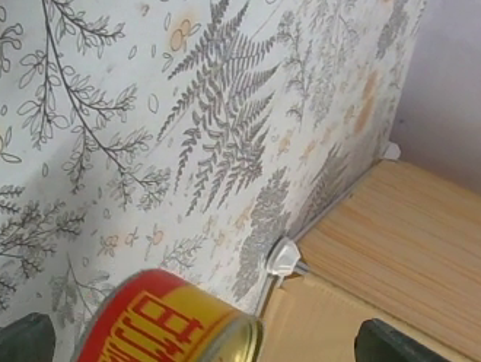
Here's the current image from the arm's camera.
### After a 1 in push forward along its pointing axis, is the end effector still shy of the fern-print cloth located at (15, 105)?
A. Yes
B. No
A

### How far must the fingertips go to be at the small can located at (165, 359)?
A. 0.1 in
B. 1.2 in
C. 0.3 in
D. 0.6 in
B

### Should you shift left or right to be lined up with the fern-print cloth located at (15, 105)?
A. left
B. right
A

